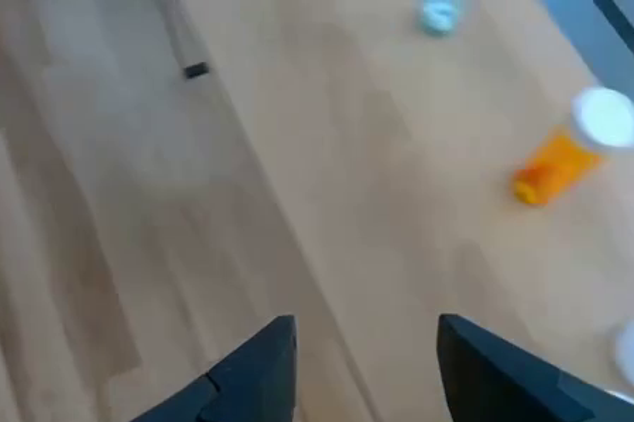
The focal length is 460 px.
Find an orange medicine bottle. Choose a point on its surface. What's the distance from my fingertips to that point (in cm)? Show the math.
Where the fingertips would meet: pixel (374, 332), depth: about 10.9 cm
Orange medicine bottle: pixel (602, 127), depth: about 17.4 cm
Ahead = object depth - fingertip depth = 17.4 - 10.9 = 6.5 cm
Right of the fingertips: about 9.3 cm
Down from the fingertips: about -6.7 cm
Distance = sqrt(ahead^2 + right^2 + down^2) = sqrt(6.5^2 + 9.3^2 + (-6.7)^2) = 13.2 cm
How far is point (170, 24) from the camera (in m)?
0.42
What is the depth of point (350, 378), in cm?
34.2
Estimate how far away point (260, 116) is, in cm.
23.1
